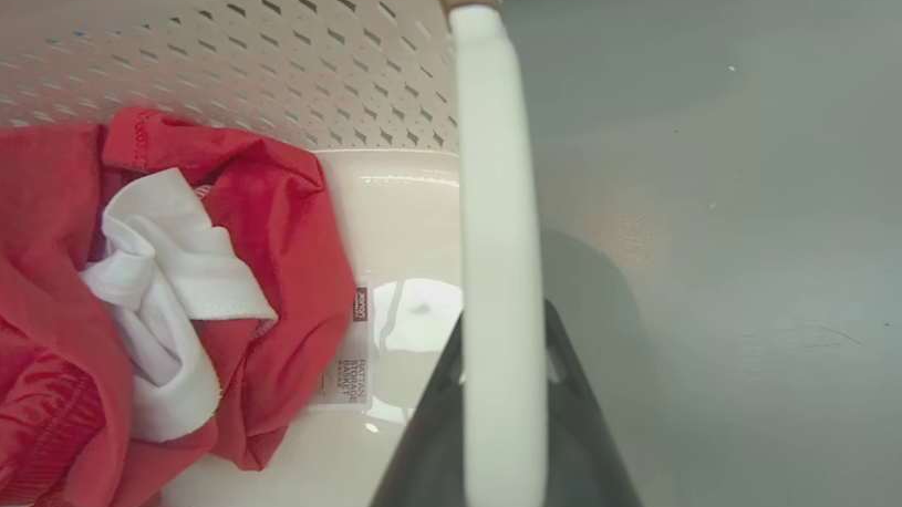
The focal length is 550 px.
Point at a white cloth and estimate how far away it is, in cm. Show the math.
Position in the image: (168, 278)
Edges: (142, 178), (214, 409)
Size in the image = √((214 − 142)² + (409 − 178)²) = 242 px
Actual size ≈ 8.4 cm
Distance = focal length × actual size ÷ size in the image = 550 × 8.4 ÷ 242 = 19.1 cm
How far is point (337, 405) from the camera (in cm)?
23.9
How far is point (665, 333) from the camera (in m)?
0.21
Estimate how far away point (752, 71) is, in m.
0.21
